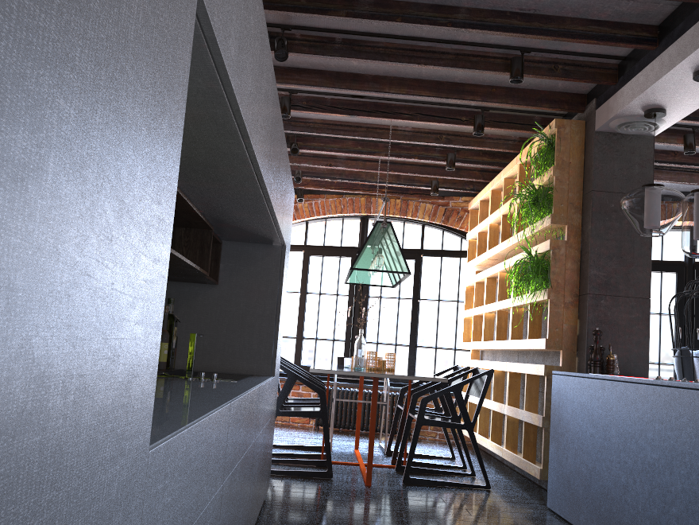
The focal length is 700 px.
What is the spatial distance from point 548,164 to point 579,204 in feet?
1.27

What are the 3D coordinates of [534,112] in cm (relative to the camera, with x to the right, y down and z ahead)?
(137, -111, 521)

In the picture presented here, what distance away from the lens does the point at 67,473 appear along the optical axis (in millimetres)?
691

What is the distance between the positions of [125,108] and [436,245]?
45155mm

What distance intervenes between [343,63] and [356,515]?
2795 millimetres

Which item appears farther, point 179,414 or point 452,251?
point 452,251

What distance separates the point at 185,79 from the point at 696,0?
9.98 feet

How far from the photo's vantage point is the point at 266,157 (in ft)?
7.92

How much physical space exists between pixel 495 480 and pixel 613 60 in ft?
9.94

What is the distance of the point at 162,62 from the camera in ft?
3.05

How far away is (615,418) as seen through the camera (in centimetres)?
342

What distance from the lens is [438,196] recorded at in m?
7.81

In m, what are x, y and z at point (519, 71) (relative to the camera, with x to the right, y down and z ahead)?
(1.00, -1.12, 4.15)

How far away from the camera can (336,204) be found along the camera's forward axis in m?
8.08

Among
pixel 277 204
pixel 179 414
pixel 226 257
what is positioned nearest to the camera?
pixel 179 414

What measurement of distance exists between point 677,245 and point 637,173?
41.4 meters

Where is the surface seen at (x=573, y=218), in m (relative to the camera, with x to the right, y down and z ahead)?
(1.49, -0.29, 4.68)

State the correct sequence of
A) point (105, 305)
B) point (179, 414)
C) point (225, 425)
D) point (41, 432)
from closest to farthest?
point (41, 432) < point (105, 305) < point (179, 414) < point (225, 425)

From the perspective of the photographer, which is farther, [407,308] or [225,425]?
[407,308]

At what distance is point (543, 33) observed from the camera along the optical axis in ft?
12.3

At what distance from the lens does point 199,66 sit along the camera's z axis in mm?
1448

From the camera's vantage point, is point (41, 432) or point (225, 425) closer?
point (41, 432)

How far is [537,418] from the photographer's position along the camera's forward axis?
15.1ft
